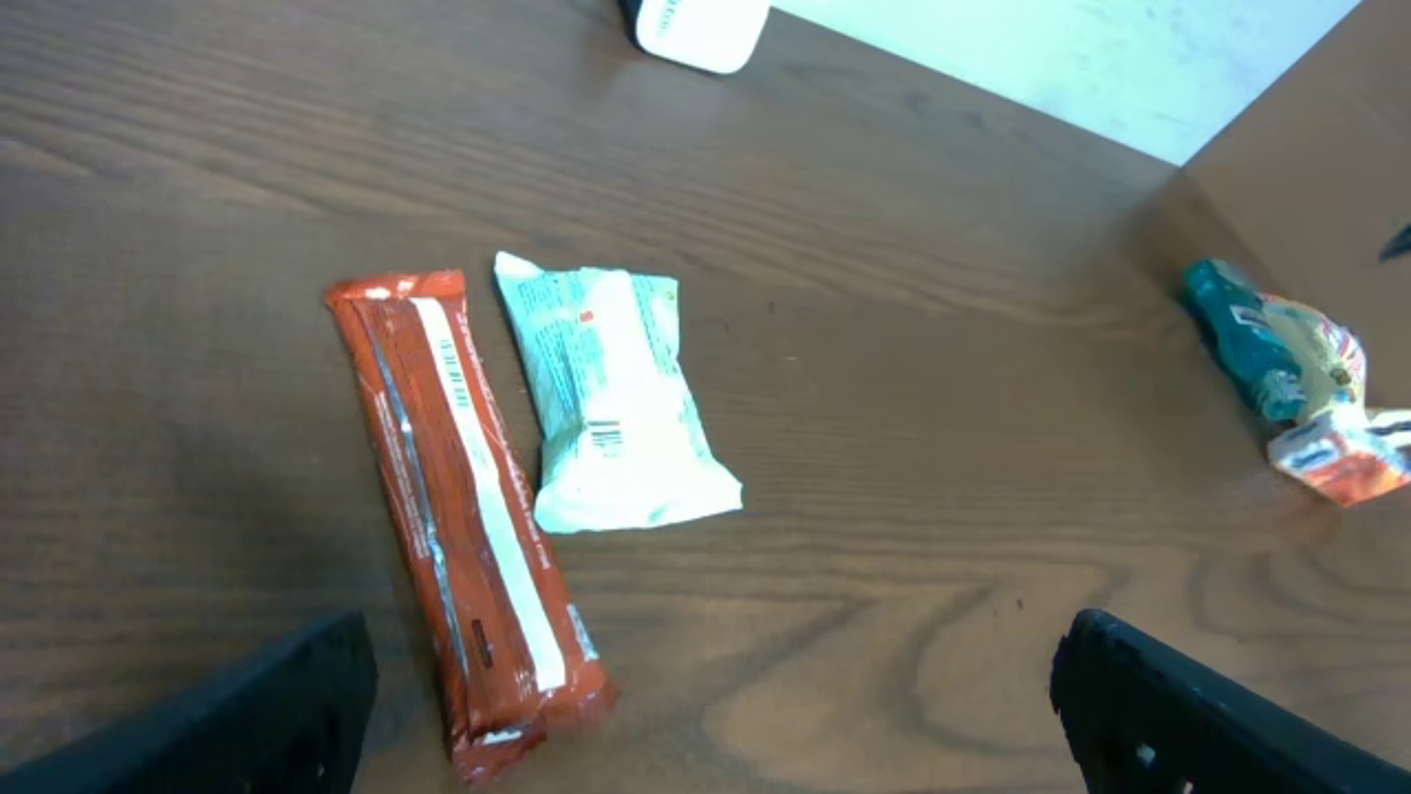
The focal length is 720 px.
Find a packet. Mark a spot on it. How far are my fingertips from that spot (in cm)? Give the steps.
Where the fingertips would meet: pixel (702, 651), depth ≈ 9.5 cm
Packet: pixel (633, 475), depth ≈ 25.0 cm
Ahead = object depth − fingertip depth = 25.0 − 9.5 = 15.5 cm
Right of the fingertips ≈ -2.5 cm
Down from the fingertips ≈ -0.7 cm
Distance = √(ahead² + right² + down²) = √(15.5² + (-2.5)² + (-0.7)²) = 15.7 cm
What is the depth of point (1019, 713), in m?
0.311
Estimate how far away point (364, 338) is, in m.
0.251
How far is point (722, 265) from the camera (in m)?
0.387
